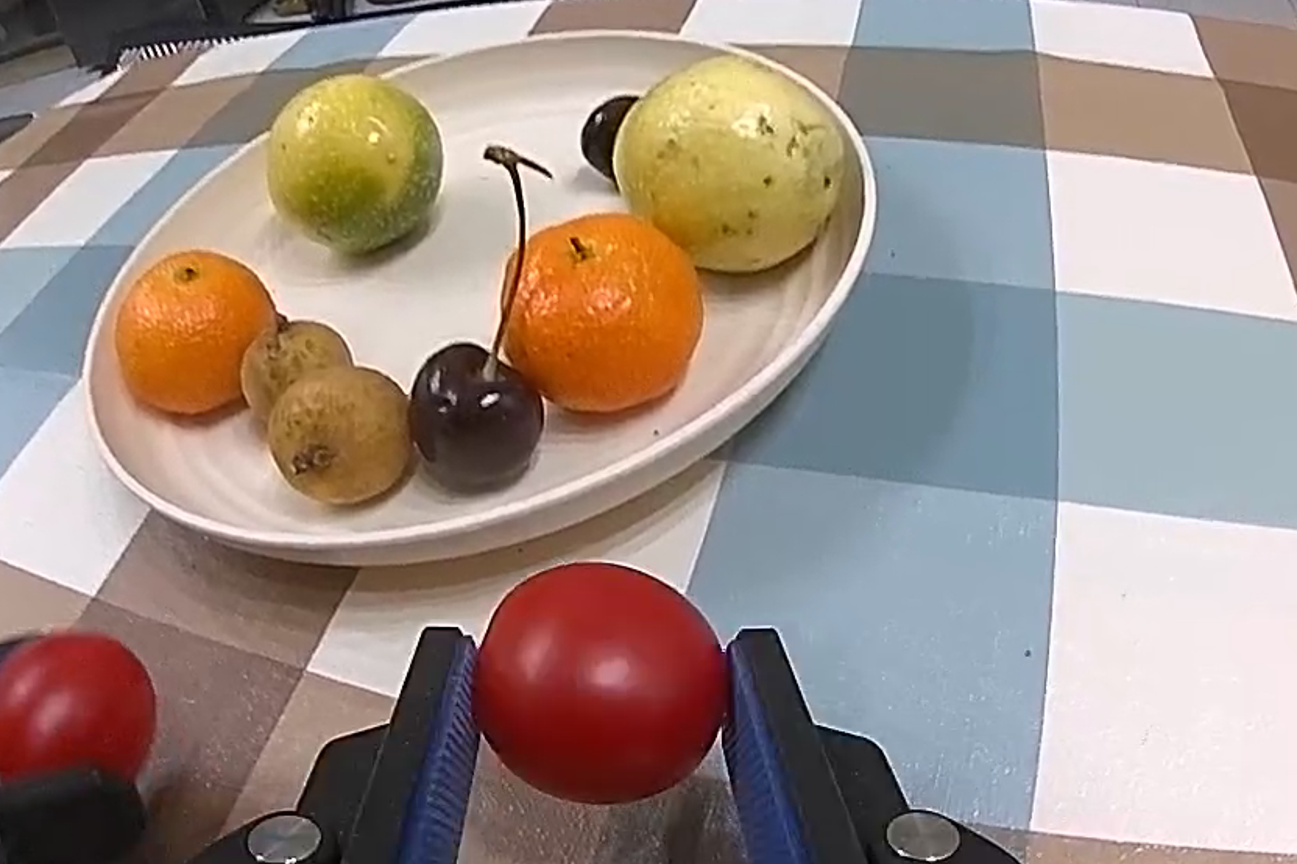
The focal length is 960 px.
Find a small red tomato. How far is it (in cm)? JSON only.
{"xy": [599, 672], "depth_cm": 10.9}
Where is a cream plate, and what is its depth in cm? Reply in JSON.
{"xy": [530, 95], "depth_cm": 28.7}
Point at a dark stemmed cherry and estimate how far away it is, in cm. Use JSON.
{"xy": [477, 412], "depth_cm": 17.7}
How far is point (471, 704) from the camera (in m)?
0.115
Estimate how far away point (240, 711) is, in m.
0.168
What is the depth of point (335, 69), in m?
0.378
